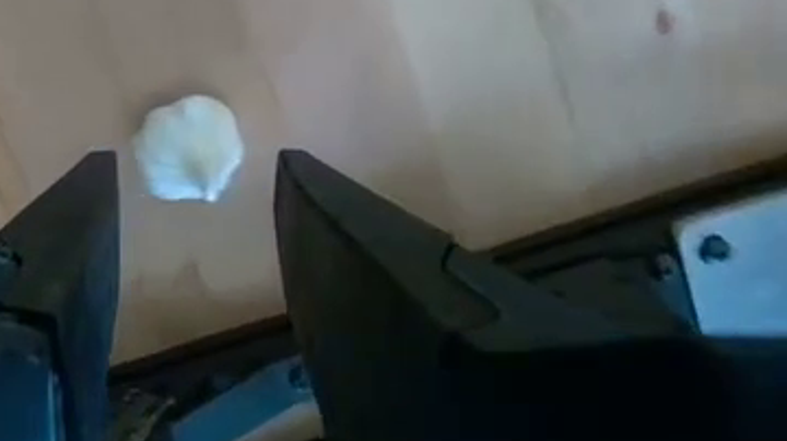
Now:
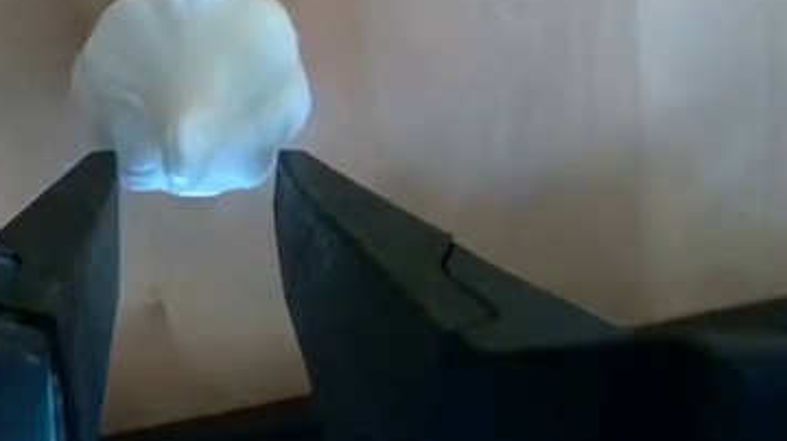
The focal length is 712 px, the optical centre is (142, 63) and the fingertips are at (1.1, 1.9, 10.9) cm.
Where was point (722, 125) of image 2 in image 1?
[477, 123]
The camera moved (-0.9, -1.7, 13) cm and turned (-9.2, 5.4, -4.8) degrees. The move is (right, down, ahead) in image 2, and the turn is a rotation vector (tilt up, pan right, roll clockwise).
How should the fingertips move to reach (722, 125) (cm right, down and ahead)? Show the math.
Same point in image 1: (477, 123)
Lens distortion: small
Corrected for the turn = (477, 123) rotated by (9.2, -5.4, 4.8) degrees = (396, 32)
Shift in x = 396 - 722 = -326 px
Pixels from centre = 396 - 142 = 254 px
Depth = (focal length × move right - pixels from centre × move ahead) / shift = (712 × (-0.9) - 254 × 13) / (-326) = (-640.8 - 3302) / (-326) = -3942.8 / (-326) = 12.1 cm
Right of the camera ≈ 10.0 cm
Down from the camera ≈ 1.1 cm
From the fingertips = (right, down, depth) - fingertips = (10.0, 1.1, 12.1) - (1.1, 1.9, 10.9) = (8.9, -0.8, 1.2) cm
Between the fingers? no
